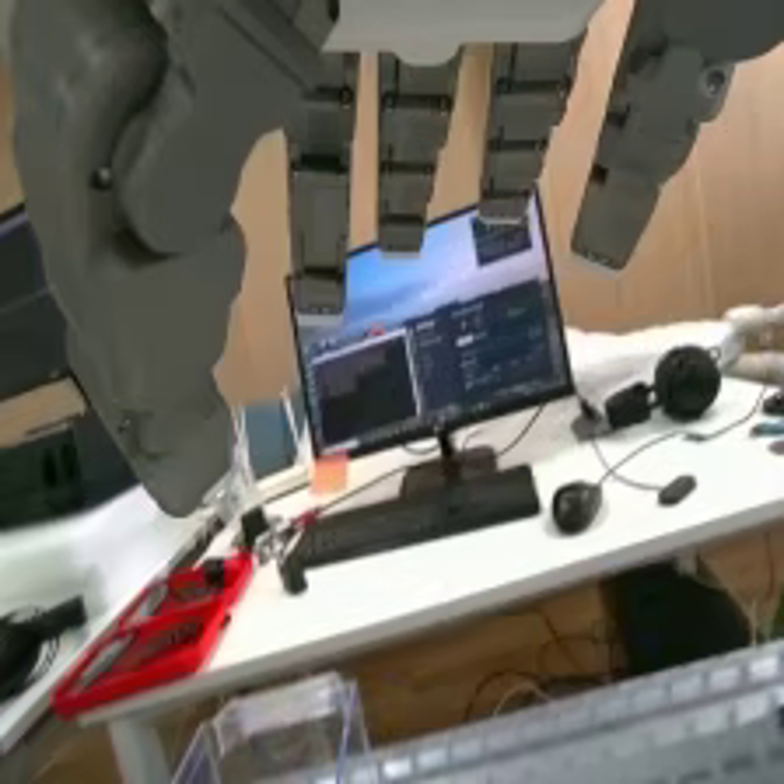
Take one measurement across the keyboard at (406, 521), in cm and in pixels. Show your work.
True size ≈ 42.4 cm
Edge pixels: (294, 549), (532, 490)
Apparent size = √((532 − 294)² + (549 − 490)²) = 245 px
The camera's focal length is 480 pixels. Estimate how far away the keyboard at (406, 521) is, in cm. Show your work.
Distance from the camera = focal length × true size ÷ apparent size = 480 × 42.4 ÷ 245 = 83.1 cm
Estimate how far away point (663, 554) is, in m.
0.609
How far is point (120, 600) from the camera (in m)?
0.932
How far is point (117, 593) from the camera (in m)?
0.932
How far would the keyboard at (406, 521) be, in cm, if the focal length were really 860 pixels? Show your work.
Distance from the camera = focal length × true size ÷ apparent size = 860 × 42.4 ÷ 245 = 148.8 cm
